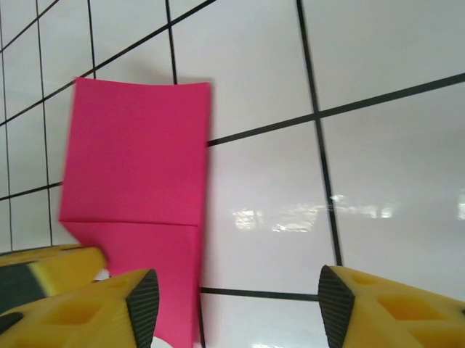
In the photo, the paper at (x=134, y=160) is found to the left of the gripper.
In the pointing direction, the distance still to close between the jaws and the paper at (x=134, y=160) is 12.2 centimetres.
